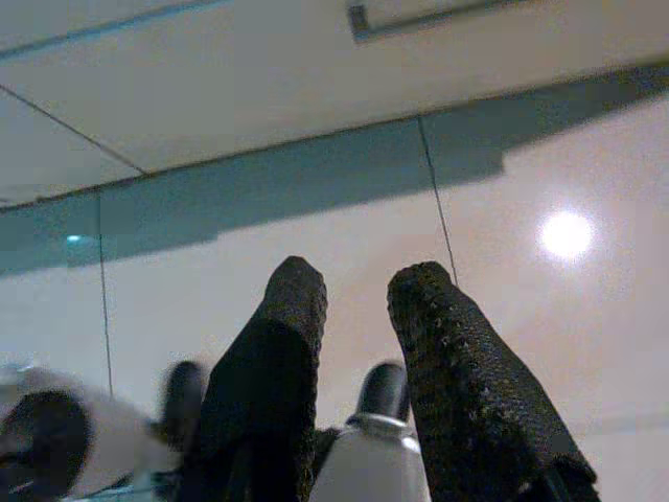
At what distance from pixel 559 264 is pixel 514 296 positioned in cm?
8.1

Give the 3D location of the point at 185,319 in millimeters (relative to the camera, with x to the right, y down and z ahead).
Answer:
(-237, 121, 662)

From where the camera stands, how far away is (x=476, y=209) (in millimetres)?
630

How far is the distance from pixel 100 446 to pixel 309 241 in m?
0.394

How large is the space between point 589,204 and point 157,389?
2.337 feet

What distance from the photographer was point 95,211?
71.3cm

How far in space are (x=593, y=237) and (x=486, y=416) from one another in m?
0.654

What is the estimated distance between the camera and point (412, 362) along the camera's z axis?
3.31 inches

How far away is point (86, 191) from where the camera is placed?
716mm

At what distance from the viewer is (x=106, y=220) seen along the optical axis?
2.321 feet

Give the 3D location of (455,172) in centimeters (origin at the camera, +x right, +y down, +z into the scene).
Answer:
(18.7, -11.1, 64.4)

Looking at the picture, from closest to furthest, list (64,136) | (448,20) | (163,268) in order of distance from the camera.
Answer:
1. (448,20)
2. (64,136)
3. (163,268)

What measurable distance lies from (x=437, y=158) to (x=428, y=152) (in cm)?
1.8

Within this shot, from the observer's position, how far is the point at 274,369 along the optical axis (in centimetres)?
6.3

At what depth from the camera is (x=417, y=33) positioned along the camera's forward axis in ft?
1.367

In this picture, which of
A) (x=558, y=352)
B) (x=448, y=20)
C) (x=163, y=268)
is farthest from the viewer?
(x=163, y=268)

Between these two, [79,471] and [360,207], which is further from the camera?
[360,207]

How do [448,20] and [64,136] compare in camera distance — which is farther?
[64,136]

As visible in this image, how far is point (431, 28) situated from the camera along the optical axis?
1.357 feet

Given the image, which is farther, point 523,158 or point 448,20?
point 523,158

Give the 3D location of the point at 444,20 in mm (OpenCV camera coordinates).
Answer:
(107, -216, 403)

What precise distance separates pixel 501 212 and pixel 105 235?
0.645 meters

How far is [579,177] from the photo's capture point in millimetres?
618
